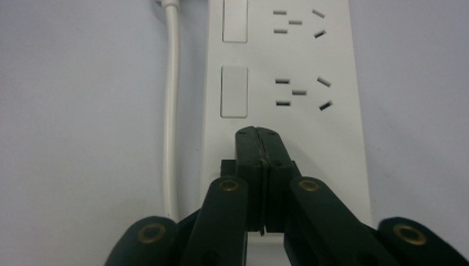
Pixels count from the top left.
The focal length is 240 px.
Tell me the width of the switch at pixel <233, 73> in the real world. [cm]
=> 1.4 cm
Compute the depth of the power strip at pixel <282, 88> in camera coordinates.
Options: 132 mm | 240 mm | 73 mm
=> 132 mm
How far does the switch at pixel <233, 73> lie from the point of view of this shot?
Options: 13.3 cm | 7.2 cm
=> 13.3 cm
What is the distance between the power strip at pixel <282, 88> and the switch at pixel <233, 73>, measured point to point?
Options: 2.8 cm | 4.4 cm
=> 2.8 cm
